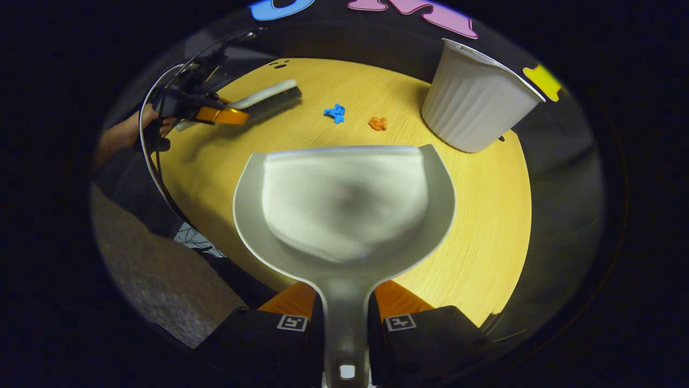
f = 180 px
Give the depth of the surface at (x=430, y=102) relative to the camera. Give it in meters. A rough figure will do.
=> 0.28 meters.
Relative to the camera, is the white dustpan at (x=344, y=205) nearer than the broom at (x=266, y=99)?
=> Yep.
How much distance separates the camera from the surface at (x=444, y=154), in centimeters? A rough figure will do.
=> 31 centimeters.
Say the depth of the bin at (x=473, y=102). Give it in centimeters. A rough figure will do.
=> 18 centimeters.
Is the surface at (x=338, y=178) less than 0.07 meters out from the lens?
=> Nope.
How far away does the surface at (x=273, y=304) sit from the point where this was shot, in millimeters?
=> 84 millimeters.
